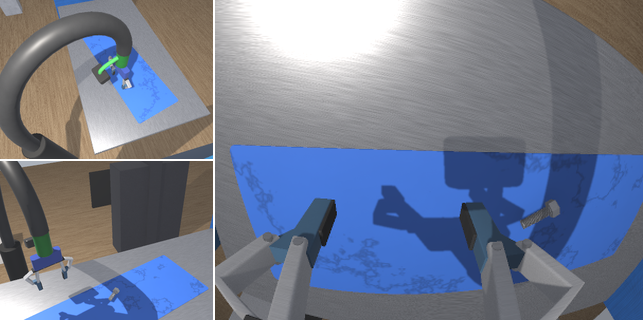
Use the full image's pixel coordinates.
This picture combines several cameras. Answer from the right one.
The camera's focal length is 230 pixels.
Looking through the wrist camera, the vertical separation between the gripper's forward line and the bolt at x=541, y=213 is 7.6 centimetres down.
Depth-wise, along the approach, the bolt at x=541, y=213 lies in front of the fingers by 7.9 centimetres.
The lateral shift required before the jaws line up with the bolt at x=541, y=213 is 16.0 centimetres right.
